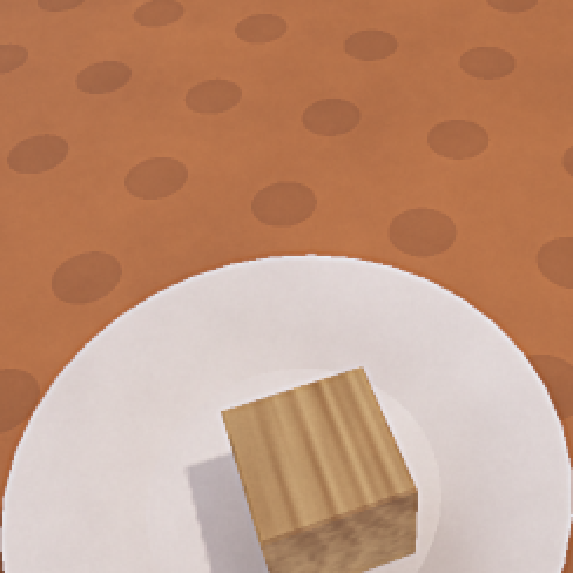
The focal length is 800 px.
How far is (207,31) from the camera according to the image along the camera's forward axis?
38.5cm

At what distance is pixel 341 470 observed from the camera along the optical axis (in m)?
0.182

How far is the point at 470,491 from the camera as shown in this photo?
0.688 feet

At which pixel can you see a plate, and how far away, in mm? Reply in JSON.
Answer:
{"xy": [181, 555], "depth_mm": 213}

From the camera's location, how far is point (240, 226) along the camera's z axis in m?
0.298

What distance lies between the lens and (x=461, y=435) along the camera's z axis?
0.725 ft

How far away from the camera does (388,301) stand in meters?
0.245

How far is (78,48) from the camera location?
0.386 m

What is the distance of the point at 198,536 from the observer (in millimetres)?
216

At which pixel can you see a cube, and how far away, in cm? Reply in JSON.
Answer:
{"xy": [322, 482], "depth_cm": 18.1}
